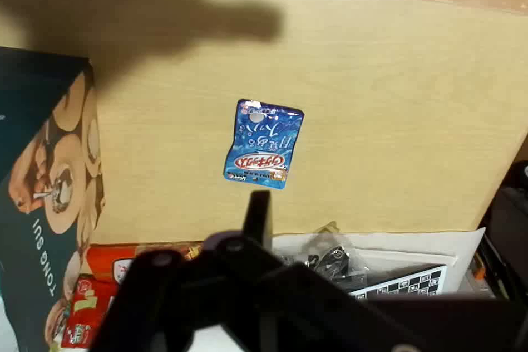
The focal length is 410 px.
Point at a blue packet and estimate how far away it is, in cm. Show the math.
Pixel: (264, 143)
Opposite edges: (233, 138), (293, 151)
Apparent size = √((293 - 233)² + (151 - 138)²) = 61 px
True size ≈ 8.0 cm
Distance = focal length · true size / apparent size = 410 · 8.0 / 61 = 53.8 cm
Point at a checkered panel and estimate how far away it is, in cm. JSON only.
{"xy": [411, 283], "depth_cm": 72.6}
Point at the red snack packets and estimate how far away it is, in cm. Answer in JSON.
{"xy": [88, 305], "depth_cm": 60.0}
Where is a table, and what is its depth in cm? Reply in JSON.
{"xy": [405, 115], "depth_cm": 54.3}
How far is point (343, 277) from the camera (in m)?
0.666
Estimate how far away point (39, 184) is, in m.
0.344
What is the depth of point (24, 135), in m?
0.317
